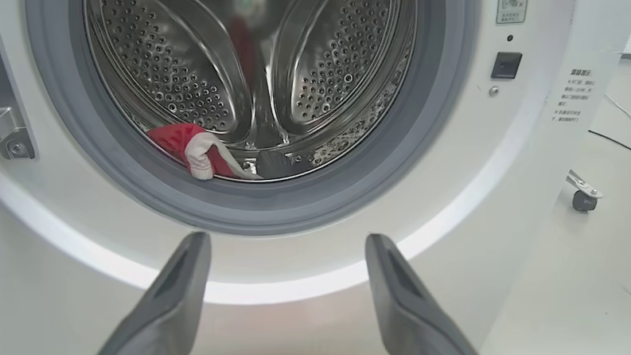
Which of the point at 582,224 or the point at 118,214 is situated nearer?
the point at 118,214

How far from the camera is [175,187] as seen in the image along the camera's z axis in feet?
1.108

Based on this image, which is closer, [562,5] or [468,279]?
[562,5]

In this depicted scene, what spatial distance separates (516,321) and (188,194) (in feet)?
2.099

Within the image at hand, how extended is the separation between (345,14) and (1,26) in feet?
1.526

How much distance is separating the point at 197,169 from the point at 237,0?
341 mm

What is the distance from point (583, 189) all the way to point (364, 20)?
0.809 m

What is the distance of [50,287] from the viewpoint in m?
0.331

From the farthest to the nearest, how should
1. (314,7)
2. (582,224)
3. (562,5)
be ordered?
(582,224)
(314,7)
(562,5)

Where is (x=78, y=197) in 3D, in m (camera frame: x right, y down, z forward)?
(-0.202, 0.017, 0.317)

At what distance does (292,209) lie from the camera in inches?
14.18

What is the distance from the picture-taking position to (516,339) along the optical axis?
0.657 m

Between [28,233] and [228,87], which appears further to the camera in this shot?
[228,87]

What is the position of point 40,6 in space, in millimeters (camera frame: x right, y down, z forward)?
(-181, -112, 249)

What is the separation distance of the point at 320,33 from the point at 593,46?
391 mm

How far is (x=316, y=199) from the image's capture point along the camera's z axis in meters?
0.363

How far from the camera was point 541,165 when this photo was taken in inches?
14.38

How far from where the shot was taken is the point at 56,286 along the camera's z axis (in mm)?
332

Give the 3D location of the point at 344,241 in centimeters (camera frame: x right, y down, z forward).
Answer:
(2.9, 6.6, 39.0)

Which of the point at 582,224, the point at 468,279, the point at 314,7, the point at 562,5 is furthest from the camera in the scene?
the point at 582,224

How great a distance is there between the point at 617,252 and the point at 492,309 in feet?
2.156

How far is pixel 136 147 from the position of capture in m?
0.336

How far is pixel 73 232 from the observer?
0.327 metres
